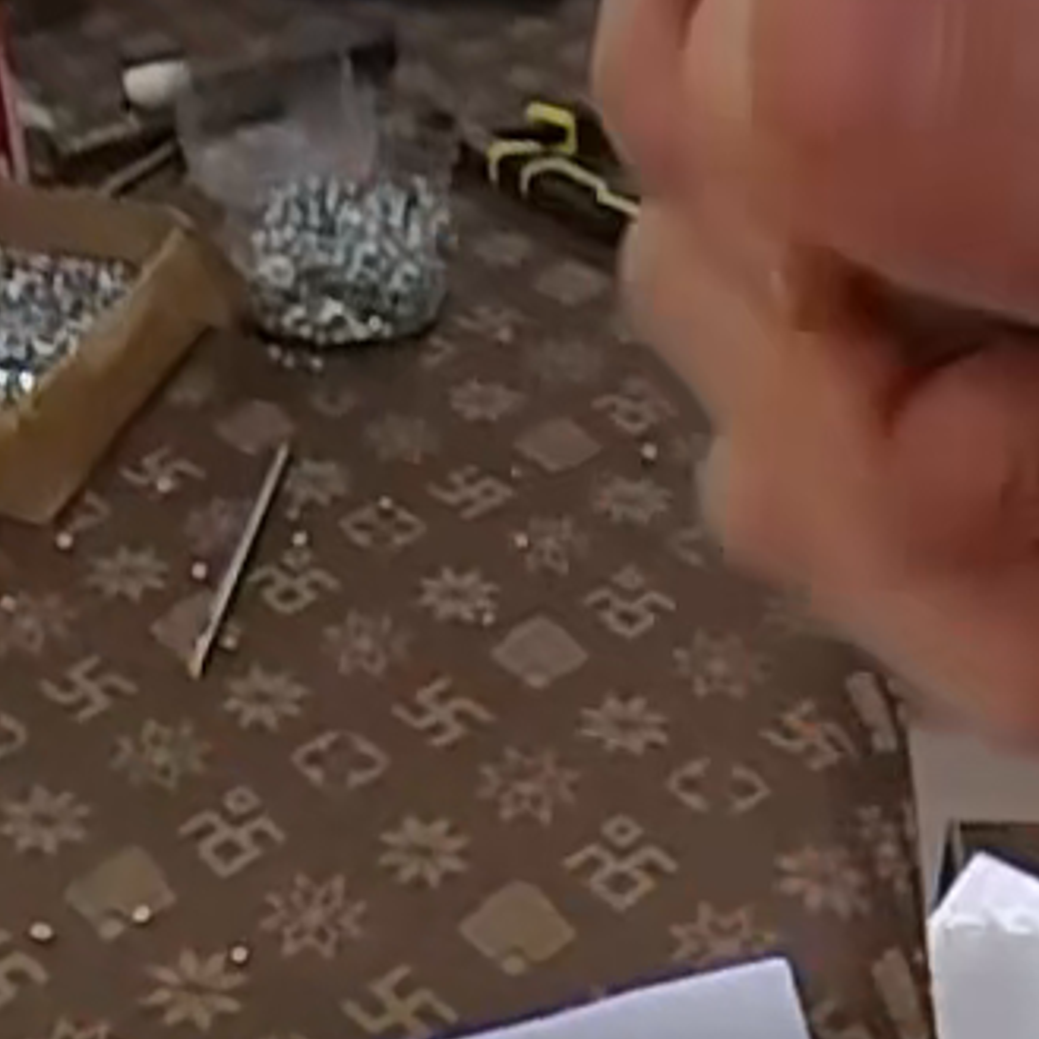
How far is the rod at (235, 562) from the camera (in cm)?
54.8
